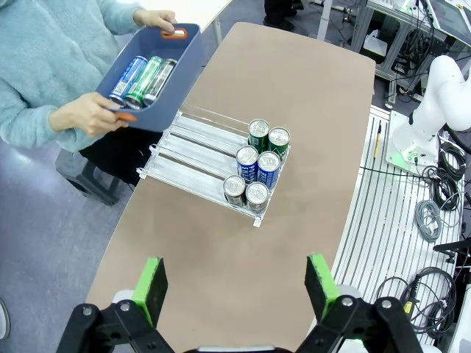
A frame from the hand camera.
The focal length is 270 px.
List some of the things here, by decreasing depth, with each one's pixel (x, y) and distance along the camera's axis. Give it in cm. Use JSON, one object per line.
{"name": "gray plastic stool", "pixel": [77, 170], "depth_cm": 132.1}
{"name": "clear acrylic can rack", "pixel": [195, 154], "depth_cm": 76.5}
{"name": "green soda can", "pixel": [258, 129], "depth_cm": 62.7}
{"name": "green soda can", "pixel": [279, 137], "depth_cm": 61.4}
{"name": "blue soda can", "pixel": [246, 156], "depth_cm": 60.3}
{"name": "blue soda can", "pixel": [268, 162], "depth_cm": 59.4}
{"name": "silver soda can", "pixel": [257, 193], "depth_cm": 58.9}
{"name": "blue soda can", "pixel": [137, 65], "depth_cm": 58.8}
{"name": "green soda can", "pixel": [134, 98], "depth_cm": 55.1}

